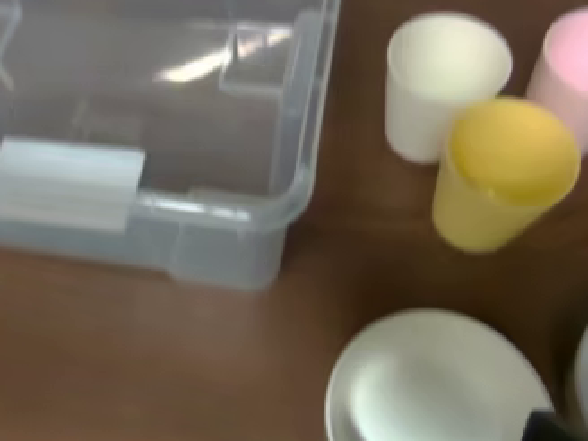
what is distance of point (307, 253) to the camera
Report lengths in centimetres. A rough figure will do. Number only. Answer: 41
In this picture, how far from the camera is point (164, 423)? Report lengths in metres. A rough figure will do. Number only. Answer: 0.35
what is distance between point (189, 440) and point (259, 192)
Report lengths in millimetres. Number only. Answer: 180
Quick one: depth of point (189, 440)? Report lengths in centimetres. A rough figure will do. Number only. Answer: 35
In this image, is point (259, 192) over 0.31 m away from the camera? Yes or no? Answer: Yes
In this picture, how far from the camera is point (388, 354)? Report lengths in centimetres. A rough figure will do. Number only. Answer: 37
